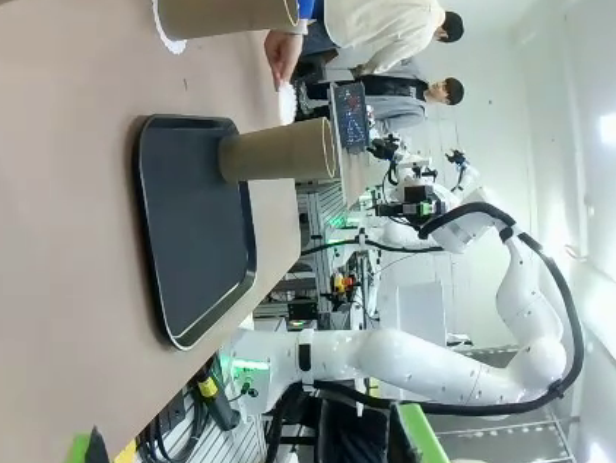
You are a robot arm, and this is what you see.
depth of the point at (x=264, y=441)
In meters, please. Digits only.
1.305
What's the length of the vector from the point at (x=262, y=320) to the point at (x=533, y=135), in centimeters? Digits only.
322.5
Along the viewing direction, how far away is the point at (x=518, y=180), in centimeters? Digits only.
461.6
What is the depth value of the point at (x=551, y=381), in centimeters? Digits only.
95.3
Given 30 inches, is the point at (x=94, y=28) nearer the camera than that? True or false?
True.
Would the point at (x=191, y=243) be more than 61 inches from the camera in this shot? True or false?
False.
